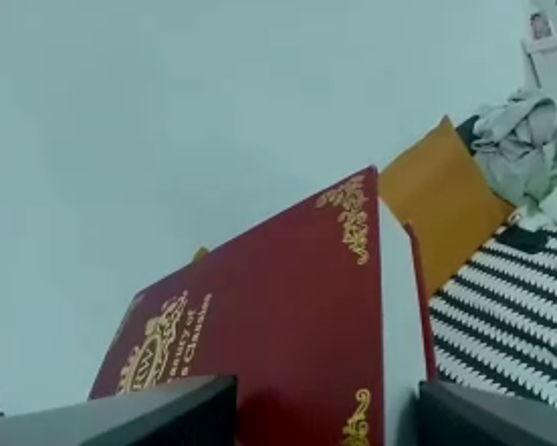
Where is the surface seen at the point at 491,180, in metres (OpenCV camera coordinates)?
(0.663, -0.142, 0.814)

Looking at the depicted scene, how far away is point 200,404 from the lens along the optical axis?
71 mm

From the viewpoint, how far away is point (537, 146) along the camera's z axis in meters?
0.704

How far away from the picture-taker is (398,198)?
0.731 metres

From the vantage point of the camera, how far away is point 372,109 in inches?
35.15

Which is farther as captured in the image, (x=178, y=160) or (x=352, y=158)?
(x=352, y=158)

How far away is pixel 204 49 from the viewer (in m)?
0.755

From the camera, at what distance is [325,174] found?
35.07 inches

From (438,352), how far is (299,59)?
2.804ft

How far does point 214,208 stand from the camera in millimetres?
832

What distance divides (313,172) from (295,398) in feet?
2.717

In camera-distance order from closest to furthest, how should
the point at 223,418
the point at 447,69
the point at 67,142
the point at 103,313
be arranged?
the point at 223,418, the point at 67,142, the point at 103,313, the point at 447,69

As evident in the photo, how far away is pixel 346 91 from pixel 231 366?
2.980ft

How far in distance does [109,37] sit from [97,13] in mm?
80

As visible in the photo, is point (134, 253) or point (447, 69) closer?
point (134, 253)

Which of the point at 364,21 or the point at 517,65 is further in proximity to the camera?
the point at 517,65

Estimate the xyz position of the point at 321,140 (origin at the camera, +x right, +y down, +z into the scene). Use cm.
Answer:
(12.2, -24.2, 87.0)

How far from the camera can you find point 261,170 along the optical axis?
0.845m

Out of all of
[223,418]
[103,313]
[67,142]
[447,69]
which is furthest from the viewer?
[447,69]

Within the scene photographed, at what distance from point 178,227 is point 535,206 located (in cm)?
102.8

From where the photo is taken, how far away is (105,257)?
0.778 metres

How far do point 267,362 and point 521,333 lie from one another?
2.219ft

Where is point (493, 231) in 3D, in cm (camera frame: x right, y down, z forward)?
(64.6, 2.1, 78.3)
